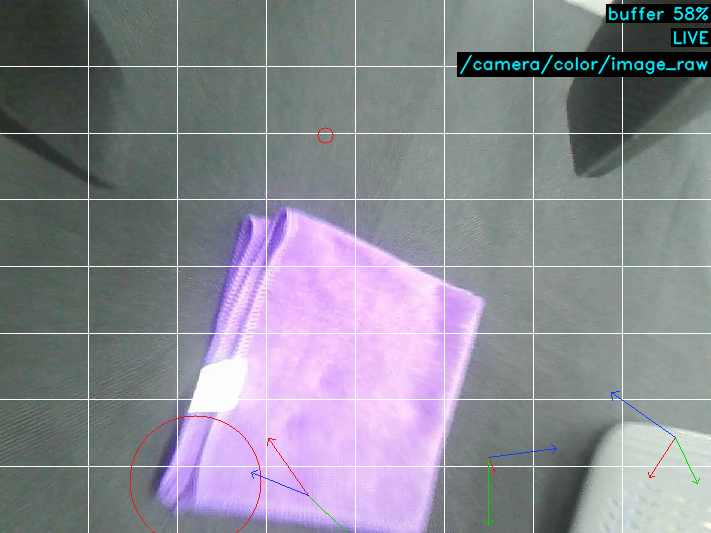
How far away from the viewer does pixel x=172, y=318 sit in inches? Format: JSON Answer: {"estimate_in": 10}
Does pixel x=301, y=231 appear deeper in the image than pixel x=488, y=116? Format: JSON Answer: {"estimate": false}
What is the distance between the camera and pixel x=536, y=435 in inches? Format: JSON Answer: {"estimate_in": 13}
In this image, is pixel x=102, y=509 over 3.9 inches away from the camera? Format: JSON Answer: {"estimate": true}
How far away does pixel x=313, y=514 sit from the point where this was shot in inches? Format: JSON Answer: {"estimate_in": 11}
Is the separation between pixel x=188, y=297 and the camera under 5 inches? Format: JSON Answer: {"estimate": false}
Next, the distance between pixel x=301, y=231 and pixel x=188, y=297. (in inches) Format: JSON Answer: {"estimate_in": 2}
